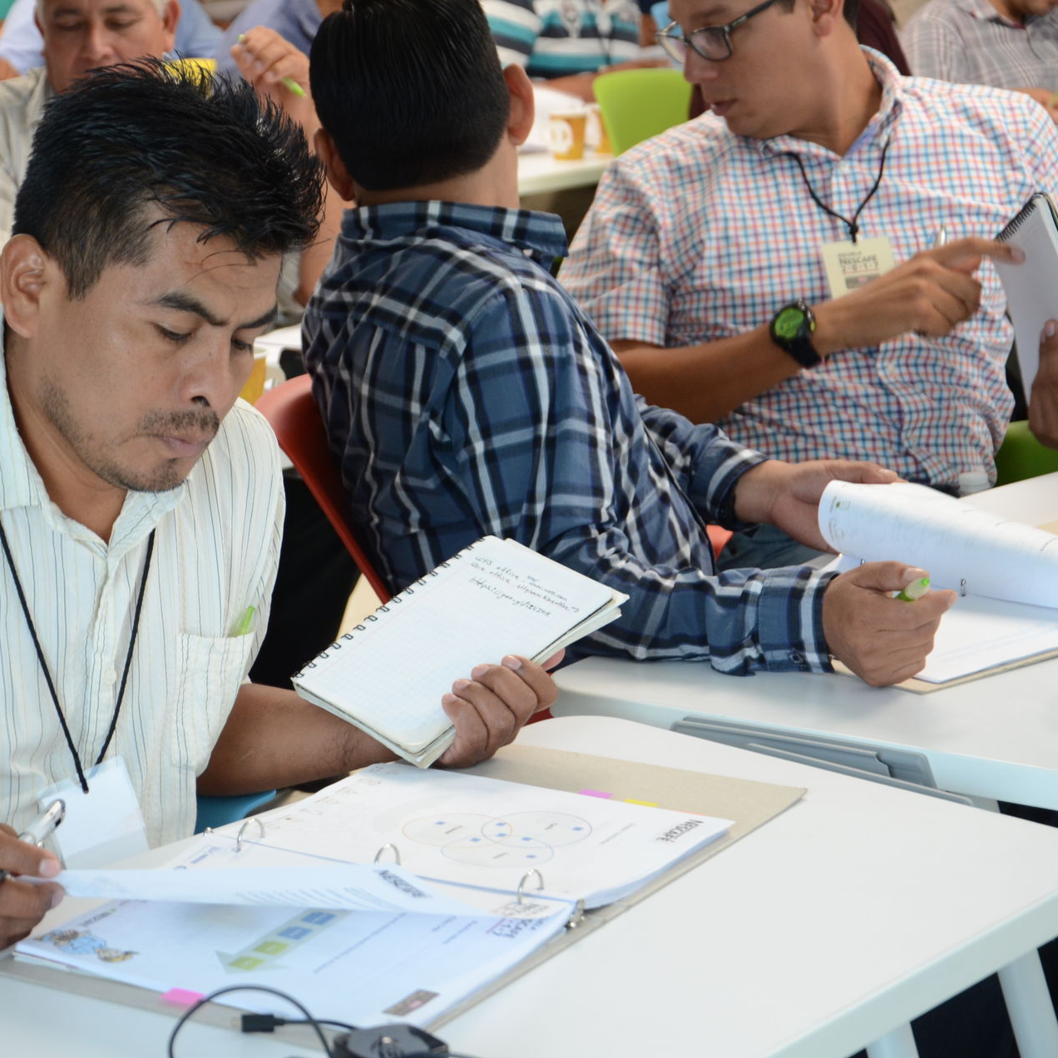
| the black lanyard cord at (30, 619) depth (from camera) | 151.4 centimetres |
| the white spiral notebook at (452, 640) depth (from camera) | 156.6 centimetres |
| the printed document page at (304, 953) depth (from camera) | 128.5 centimetres |
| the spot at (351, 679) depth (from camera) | 155.0 centimetres |
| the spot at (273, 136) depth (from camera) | 150.7 centimetres |
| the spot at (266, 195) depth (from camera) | 147.7 centimetres |
